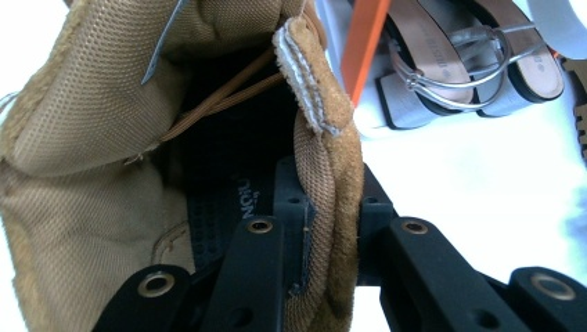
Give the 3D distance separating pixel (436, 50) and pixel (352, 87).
About 7.0 cm.
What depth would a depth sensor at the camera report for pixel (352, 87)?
About 25.1 cm.
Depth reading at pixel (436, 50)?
About 23.4 cm.
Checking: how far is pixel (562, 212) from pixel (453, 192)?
About 15.6 cm.
